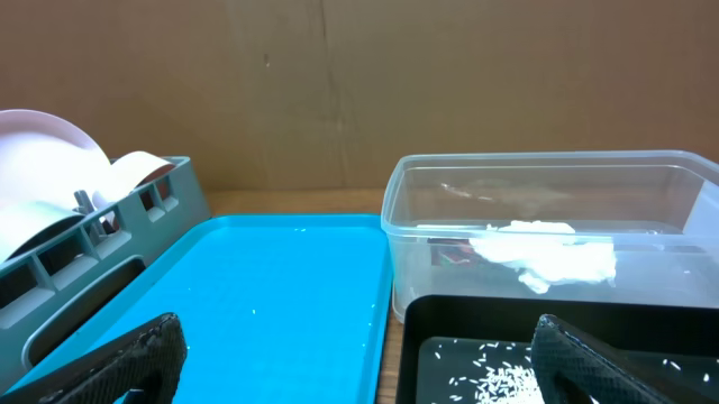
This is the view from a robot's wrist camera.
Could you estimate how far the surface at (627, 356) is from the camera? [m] 0.286 m or so.
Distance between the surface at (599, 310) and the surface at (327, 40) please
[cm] approx 47.8 cm
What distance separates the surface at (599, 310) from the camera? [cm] The depth is 28.4 cm.
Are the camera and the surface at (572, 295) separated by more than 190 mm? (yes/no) Yes
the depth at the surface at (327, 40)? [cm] The camera is 54.4 cm from the surface at (327, 40).
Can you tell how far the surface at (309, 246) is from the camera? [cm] That's 48.0 cm.
